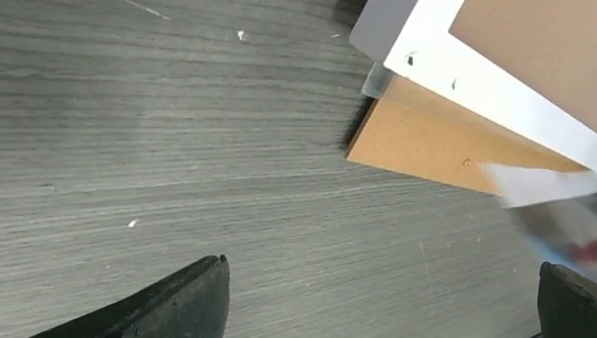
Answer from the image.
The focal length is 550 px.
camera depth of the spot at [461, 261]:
0.357 m
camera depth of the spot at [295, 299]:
0.275 m
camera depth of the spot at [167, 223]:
0.204 m
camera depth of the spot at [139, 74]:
0.169 m
